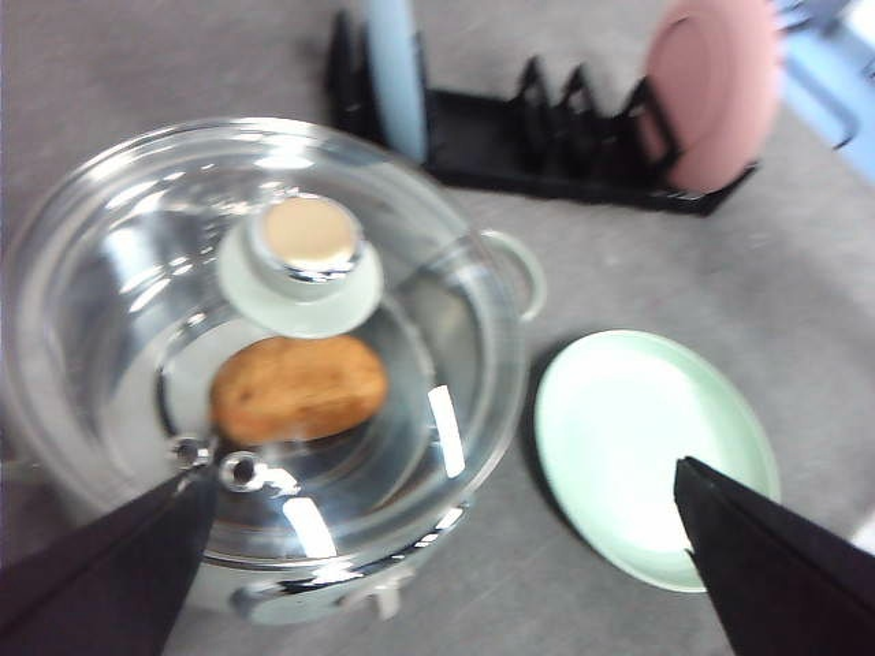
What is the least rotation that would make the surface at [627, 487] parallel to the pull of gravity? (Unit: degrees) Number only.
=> 89
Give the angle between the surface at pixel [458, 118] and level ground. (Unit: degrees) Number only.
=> 1
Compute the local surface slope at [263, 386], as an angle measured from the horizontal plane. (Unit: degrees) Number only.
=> 20
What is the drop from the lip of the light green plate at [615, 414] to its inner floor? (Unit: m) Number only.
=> 0.02
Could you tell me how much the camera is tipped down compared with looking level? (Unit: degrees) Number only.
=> 55
